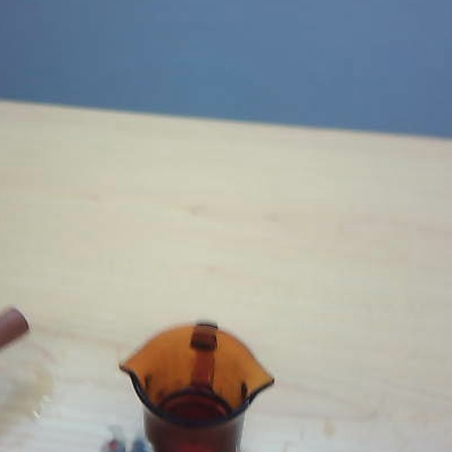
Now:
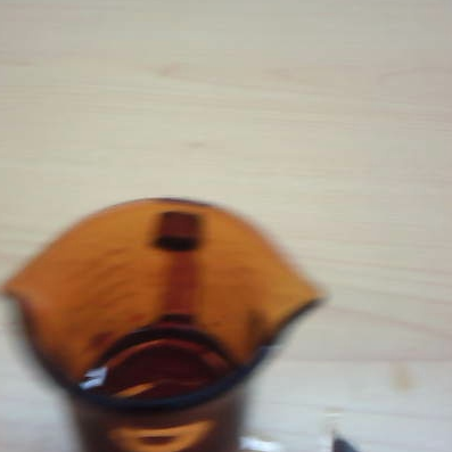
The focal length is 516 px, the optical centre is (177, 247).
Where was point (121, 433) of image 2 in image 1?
[177, 439]
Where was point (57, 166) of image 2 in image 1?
[126, 276]
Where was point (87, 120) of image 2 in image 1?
[144, 241]
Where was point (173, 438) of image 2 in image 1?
[201, 444]
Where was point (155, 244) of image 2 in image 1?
[193, 345]
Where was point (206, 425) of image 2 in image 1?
[216, 439]
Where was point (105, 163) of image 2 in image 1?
[157, 275]
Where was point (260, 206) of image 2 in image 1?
[256, 313]
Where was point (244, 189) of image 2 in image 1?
[247, 300]
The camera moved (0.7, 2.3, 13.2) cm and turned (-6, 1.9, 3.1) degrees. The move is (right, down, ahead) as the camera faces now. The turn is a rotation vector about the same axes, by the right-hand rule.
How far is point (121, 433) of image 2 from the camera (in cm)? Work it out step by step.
In image 1: (177, 439)
Lens distortion: small
Without the rotation = (177, 439) rotated by (6, -1.9, -3.1) degrees = (169, 380)
Disparity in y = 380 − 433 = -53 px
Pixels from centre = 380 − 247 = 133 px
Depth = (focal length × move down − pixels from centre × move ahead) / disparity = (516 × 2.3 − 133 × 13.2) / (-53) = (1186.8 − 1755.6) / (-53) = -568.8 / (-53) = 10.7 cm
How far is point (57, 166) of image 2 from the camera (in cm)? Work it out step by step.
In image 1: (126, 276)
Lens distortion: small
Without the rotation = (126, 276) rotated by (6, -1.9, -3.1) degrees = (109, 225)
Disparity in y = 225 − 166 = 59 px
Pixels from centre = 225 − 247 = -22 px
Depth = (focal length × move down − pixels from centre × move ahead) / disparity = (516 × 2.3 − (-22) × 13.2) / 59 = (1186.8 − (-290.4)) / 59 = 1477.2 / 59 = 25.0 cm
